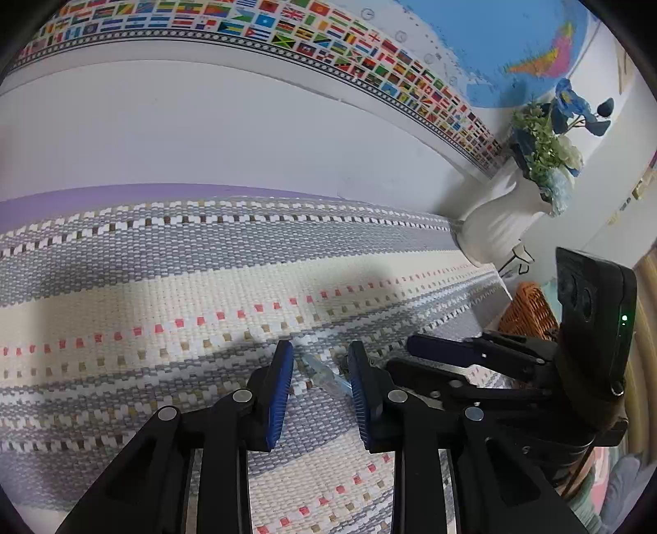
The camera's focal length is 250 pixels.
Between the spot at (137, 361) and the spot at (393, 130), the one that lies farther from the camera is the spot at (393, 130).
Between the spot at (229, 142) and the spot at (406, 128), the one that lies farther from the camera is the spot at (406, 128).
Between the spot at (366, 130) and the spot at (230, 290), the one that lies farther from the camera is the spot at (366, 130).
